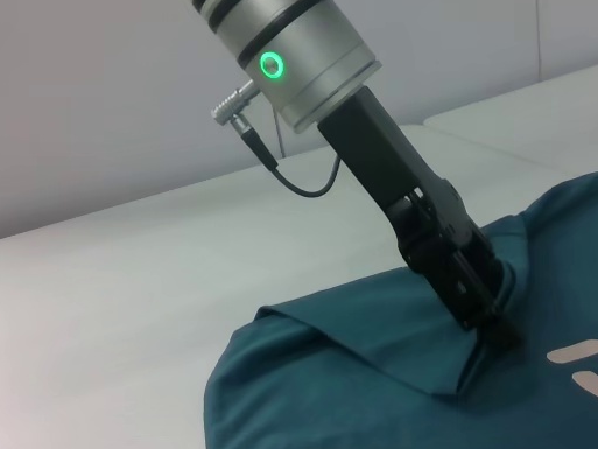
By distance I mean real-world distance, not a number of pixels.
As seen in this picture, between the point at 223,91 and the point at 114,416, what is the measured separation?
502 millimetres

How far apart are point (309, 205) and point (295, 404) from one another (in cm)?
32.7

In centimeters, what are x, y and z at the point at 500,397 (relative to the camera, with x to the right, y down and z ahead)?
(10.9, 9.3, 37.8)

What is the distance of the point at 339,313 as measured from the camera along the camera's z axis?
1.577 ft

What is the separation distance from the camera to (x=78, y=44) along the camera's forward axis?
0.793 meters

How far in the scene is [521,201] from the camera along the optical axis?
618 mm

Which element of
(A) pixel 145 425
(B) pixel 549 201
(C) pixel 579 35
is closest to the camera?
(A) pixel 145 425

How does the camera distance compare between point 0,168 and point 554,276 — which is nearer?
point 554,276

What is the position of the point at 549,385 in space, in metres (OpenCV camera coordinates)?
(0.136, 0.087, 0.379)

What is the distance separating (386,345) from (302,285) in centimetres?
12.9

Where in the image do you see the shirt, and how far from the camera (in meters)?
(339, 414), 0.391 meters

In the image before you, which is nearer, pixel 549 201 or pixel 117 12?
pixel 549 201

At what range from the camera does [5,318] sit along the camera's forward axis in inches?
23.72

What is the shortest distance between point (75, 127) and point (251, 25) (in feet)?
1.654

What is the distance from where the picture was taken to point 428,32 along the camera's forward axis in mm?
915

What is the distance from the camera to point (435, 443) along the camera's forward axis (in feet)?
1.166

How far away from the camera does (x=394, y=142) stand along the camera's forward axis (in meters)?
0.383

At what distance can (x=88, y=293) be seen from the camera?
0.618 m
